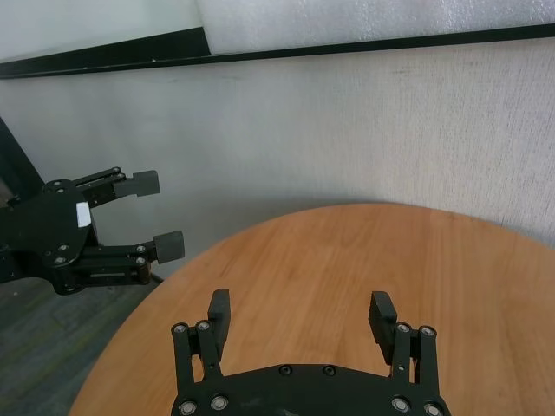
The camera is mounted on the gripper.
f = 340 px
the spot at pixel (372, 42) distance to camera: 40.8 centimetres
larger camera distance the spot at pixel (41, 306) or the spot at pixel (444, 228): the spot at pixel (41, 306)
distance from camera to the spot at pixel (335, 229): 52.8 centimetres
deeper of the spot at pixel (14, 327) and the spot at pixel (113, 354): the spot at pixel (14, 327)
